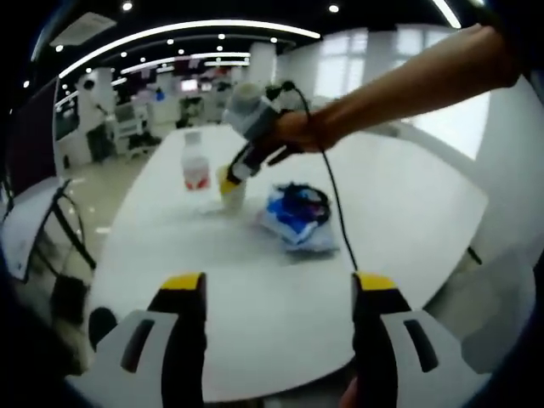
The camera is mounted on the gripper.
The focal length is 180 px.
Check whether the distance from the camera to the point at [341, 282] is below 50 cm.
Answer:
yes
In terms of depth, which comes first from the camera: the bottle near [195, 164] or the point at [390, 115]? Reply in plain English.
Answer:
Of the bottle near [195, 164] and the point at [390, 115], the shallower in depth is the point at [390, 115].
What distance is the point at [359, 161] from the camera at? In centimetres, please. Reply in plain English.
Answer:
From the look of it, the point at [359, 161] is 71.9 cm from the camera.
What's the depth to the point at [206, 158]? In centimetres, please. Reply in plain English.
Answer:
From where the picture was taken, the point at [206, 158] is about 32.0 cm away.
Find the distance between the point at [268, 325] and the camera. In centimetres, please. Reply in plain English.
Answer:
In this image, the depth of the point at [268, 325] is roughly 19.8 cm.
